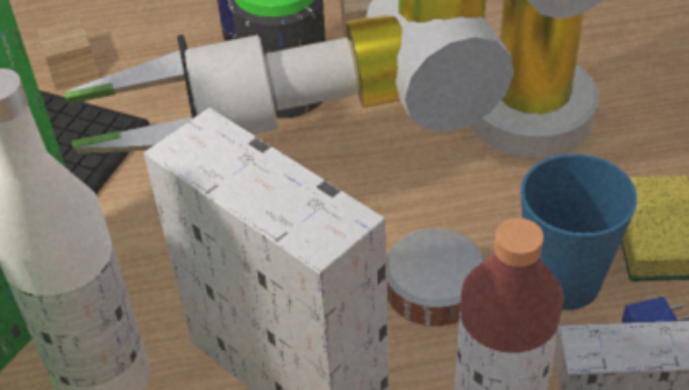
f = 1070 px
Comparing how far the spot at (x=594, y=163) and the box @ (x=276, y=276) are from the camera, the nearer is the box @ (x=276, y=276).
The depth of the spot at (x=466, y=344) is 73.7 centimeters.
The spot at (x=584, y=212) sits 89.0 centimeters from the camera.
